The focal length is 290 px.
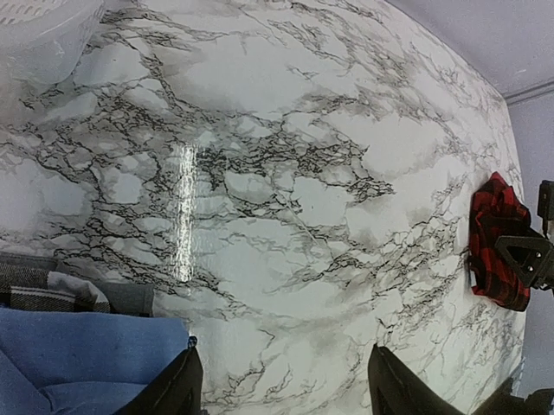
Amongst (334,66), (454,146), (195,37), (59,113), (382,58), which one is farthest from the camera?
(454,146)

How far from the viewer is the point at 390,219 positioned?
0.290 meters

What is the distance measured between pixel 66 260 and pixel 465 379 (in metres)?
0.536

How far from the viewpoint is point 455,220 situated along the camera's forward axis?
0.359 metres

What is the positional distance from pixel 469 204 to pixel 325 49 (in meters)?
0.310

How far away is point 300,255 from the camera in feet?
0.767

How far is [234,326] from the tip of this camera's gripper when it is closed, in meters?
0.118

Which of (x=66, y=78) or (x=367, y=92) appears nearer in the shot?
(x=66, y=78)

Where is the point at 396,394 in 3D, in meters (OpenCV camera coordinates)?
(0.032, 0.050, 0.066)

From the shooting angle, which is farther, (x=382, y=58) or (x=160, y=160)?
(x=382, y=58)

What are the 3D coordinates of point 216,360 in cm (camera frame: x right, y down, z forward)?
(-4.8, 10.8, 19.2)

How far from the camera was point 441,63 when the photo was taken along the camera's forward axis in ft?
1.353

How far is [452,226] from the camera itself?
0.352m

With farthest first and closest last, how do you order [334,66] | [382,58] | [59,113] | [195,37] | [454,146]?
[454,146] → [382,58] → [334,66] → [195,37] → [59,113]

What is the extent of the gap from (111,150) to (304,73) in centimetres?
18.6

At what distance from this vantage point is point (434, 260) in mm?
323

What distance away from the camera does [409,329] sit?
0.956 ft

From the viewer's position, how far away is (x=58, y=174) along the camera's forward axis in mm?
154

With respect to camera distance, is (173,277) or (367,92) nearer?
(173,277)

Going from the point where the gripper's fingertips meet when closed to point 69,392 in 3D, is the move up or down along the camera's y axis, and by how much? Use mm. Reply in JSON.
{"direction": "down", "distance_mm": 25}

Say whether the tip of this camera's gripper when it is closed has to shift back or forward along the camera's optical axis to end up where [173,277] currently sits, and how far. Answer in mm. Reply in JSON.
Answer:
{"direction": "forward", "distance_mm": 93}

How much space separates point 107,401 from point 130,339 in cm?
3.4

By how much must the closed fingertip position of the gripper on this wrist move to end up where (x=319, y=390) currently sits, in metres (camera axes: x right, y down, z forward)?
(0.033, 0.106, 0.136)

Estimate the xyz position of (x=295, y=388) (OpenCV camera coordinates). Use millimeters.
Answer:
(11, 149, 218)

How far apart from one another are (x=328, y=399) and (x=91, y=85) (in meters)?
0.330

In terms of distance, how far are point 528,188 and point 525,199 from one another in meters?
0.032

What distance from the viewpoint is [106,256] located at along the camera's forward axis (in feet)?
0.543
